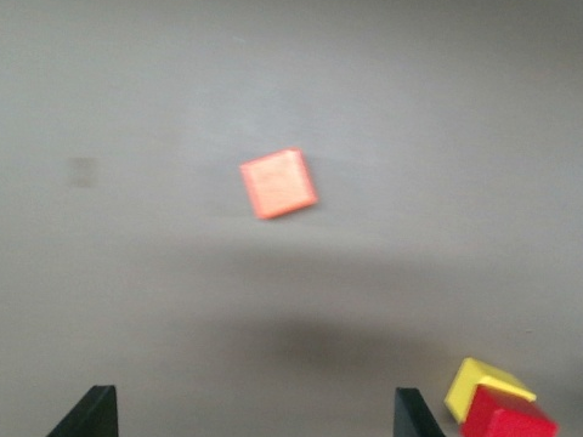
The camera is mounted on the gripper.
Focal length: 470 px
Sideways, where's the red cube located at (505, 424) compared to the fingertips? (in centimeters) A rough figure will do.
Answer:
18 cm right.
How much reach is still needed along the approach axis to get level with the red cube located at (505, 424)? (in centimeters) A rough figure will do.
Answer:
19 cm.
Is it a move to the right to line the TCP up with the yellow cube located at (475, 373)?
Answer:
Yes.
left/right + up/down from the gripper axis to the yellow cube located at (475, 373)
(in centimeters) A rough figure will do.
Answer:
18 cm right, 10 cm down.
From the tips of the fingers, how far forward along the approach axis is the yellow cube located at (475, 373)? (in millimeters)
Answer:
257 mm.
